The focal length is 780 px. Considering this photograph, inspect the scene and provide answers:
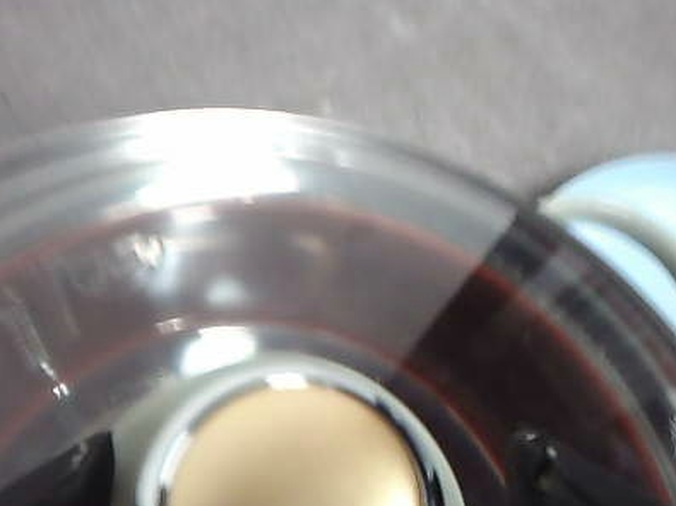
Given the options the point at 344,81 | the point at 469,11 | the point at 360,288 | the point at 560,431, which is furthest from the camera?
the point at 469,11

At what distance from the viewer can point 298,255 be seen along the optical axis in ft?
0.740

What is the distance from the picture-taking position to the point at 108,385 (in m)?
0.221

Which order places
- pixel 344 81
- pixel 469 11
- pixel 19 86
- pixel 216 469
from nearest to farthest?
pixel 216 469
pixel 19 86
pixel 344 81
pixel 469 11

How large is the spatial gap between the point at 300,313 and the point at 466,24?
0.269 metres

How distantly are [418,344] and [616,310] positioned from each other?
0.055 meters

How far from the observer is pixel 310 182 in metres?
0.220

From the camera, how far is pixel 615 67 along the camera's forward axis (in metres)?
0.443

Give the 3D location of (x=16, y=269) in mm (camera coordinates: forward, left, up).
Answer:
(205, 86, -4)

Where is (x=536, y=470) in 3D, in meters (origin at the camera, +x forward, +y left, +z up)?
(0.118, -0.030, -0.033)

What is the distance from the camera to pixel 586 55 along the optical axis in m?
0.444

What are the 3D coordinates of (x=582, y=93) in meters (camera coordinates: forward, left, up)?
(0.430, -0.131, 0.086)

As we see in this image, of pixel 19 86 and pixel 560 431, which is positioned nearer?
pixel 560 431

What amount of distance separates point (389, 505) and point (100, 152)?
0.442 feet

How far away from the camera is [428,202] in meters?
0.219

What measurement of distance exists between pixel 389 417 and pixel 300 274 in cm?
10.7

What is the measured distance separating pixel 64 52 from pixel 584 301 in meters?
0.298

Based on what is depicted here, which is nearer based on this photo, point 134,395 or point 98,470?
point 98,470

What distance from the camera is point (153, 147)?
21.2 cm

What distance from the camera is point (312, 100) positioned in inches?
15.80

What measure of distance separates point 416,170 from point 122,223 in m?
0.083

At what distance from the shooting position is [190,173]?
21.5 centimetres

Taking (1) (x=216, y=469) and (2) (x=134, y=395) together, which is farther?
(2) (x=134, y=395)
